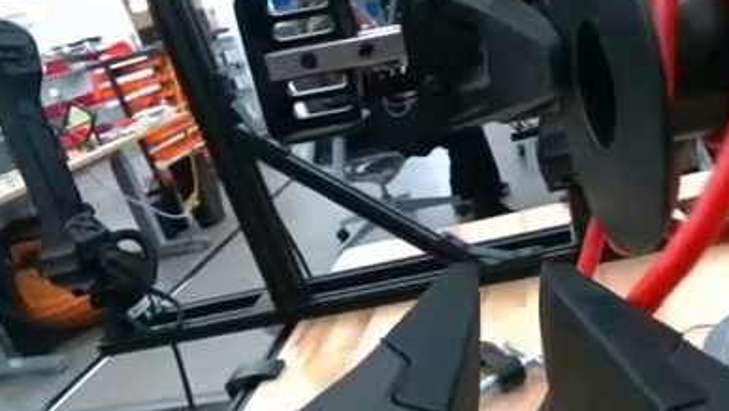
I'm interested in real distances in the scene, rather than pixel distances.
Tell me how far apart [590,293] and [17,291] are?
11.349ft

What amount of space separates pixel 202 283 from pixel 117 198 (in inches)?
34.31

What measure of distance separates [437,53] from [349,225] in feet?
10.027

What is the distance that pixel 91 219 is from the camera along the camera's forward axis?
79.6 cm

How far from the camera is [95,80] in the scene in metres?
4.564

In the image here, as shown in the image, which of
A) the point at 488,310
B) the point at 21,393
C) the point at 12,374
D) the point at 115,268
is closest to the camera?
the point at 488,310

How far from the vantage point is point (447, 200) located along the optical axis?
3.033m

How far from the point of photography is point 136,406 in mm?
2389

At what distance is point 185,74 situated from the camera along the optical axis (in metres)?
0.646

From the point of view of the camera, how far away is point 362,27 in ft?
0.724

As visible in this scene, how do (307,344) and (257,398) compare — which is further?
(307,344)

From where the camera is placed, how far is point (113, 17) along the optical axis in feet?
16.342

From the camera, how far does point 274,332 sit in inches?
29.13

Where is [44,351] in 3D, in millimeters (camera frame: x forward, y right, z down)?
(3179, -1524, 702)

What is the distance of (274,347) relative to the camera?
0.698m

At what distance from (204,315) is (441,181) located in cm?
250.4

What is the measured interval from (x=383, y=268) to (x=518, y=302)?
0.192 metres

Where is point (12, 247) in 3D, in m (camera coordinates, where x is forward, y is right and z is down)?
(3.122, -1.644, 0.197)

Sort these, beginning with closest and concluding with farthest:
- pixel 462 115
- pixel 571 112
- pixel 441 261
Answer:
1. pixel 571 112
2. pixel 462 115
3. pixel 441 261

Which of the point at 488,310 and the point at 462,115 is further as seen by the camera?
the point at 488,310

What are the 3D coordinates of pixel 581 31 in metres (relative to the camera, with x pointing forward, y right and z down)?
(0.120, 0.045, -0.036)

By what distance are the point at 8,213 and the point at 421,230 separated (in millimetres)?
3131

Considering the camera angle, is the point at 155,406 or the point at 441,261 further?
the point at 155,406
